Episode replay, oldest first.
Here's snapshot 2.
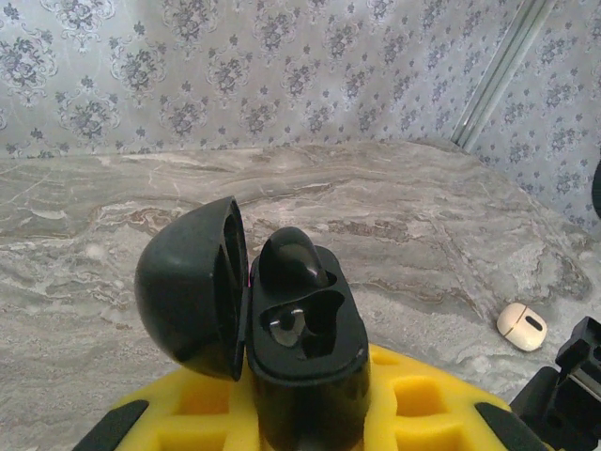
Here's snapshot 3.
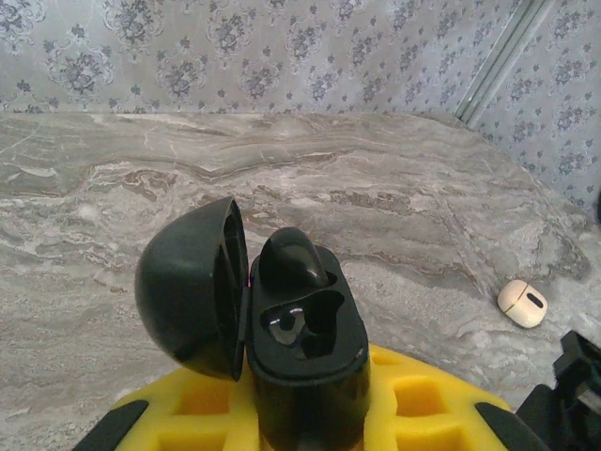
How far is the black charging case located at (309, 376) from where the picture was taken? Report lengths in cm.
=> ~5.4 cm
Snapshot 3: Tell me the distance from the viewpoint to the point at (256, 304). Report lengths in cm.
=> ~7.1 cm
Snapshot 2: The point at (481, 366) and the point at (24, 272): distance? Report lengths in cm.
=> ~41.9 cm
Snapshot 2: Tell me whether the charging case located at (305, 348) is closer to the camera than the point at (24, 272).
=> yes
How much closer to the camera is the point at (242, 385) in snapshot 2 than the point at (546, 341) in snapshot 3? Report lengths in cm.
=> 31.0 cm
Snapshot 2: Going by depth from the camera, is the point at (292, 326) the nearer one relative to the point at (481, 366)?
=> yes
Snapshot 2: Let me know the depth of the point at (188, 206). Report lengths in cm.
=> ~42.8 cm
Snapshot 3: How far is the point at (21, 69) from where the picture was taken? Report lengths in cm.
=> ~39.3 cm
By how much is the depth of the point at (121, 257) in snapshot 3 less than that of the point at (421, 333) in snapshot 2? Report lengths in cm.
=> 6.6 cm
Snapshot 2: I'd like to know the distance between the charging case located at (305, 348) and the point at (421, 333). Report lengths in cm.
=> ~33.1 cm
